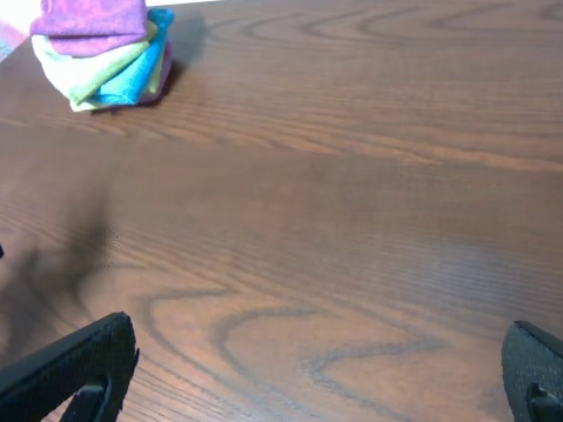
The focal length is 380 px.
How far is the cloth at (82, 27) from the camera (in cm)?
50.3
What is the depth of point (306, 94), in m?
0.508
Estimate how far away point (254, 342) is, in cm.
34.0
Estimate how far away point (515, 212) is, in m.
0.346
